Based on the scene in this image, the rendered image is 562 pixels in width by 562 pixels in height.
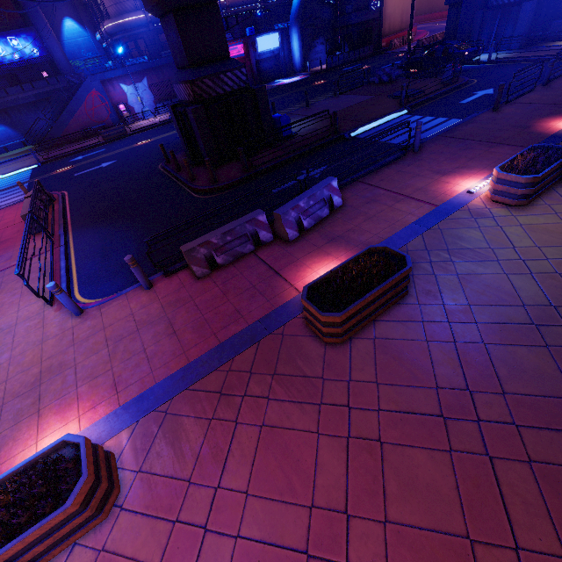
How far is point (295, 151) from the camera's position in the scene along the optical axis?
13.9 metres

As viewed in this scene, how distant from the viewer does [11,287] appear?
9133 millimetres

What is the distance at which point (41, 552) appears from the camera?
3.50m

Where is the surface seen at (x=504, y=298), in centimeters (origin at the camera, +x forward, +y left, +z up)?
(537, -427, -33)

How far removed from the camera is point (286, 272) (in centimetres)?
713

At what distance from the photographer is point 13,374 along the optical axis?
626 cm

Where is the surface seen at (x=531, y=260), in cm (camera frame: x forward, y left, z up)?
(594, -530, 44)

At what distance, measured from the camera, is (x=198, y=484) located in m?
4.01

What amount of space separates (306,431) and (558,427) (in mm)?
3353

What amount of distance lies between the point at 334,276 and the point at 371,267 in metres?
0.73

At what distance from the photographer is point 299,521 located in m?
3.51

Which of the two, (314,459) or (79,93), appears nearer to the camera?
(314,459)

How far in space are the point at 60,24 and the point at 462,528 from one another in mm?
59556

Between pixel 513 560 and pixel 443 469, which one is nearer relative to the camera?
pixel 513 560

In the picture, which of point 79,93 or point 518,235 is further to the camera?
point 79,93

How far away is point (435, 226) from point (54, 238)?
13935 mm

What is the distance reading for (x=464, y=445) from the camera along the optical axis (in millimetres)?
3768

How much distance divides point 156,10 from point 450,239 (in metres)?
15.1

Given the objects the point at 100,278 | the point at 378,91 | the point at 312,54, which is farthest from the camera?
the point at 312,54

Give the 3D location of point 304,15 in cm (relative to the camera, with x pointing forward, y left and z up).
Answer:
(3409, -282, 3223)

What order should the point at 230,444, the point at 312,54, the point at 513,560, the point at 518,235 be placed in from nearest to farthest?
the point at 513,560 < the point at 230,444 < the point at 518,235 < the point at 312,54

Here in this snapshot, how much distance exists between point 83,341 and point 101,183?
45.3ft

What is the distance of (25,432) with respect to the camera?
16.9 ft
